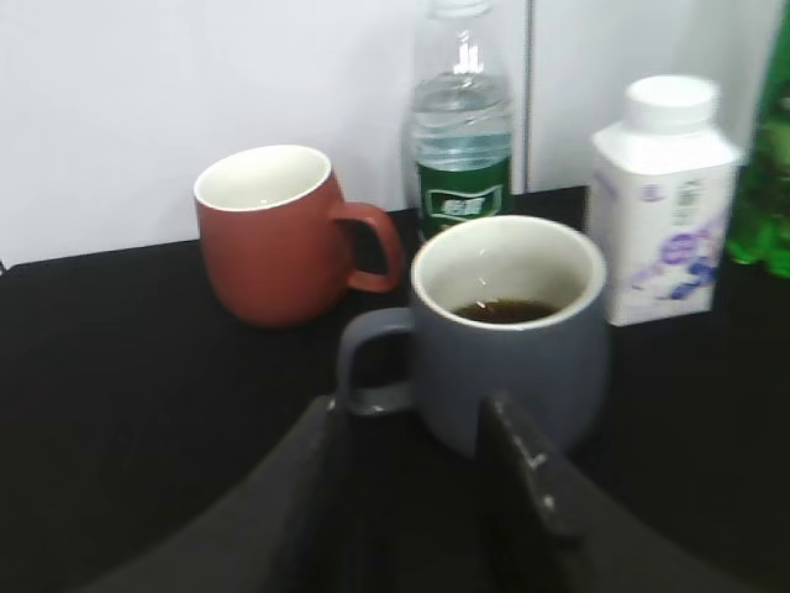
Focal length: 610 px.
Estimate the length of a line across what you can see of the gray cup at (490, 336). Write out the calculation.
Real size ≈ 10.9 cm
Endpoints: (342, 336), (607, 336)
Apparent size = 607 - 342 = 265 px
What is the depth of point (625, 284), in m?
0.311
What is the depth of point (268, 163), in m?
0.366
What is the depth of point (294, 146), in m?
0.360
